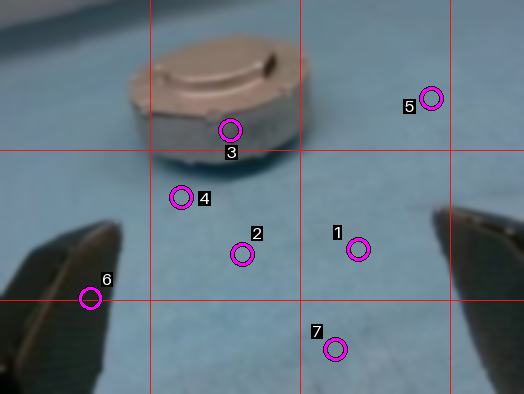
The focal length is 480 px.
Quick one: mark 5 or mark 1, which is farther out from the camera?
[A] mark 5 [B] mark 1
[A] mark 5

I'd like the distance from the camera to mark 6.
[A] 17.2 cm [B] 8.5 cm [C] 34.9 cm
[B] 8.5 cm

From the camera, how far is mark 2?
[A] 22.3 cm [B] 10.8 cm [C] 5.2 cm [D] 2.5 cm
[A] 22.3 cm

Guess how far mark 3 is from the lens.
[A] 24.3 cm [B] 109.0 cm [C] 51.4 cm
[A] 24.3 cm

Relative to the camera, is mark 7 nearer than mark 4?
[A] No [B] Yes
[B] Yes

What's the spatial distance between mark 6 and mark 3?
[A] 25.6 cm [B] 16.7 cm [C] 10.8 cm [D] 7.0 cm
[B] 16.7 cm

